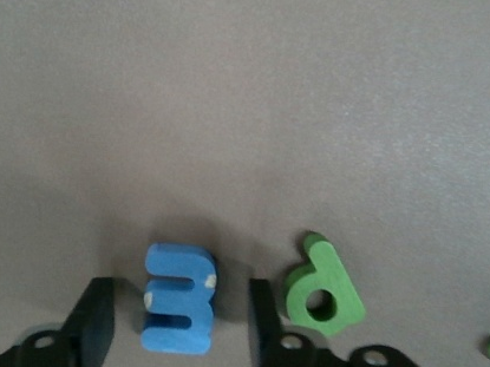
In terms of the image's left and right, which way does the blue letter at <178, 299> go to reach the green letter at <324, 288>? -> Right
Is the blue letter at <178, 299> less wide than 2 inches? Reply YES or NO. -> YES
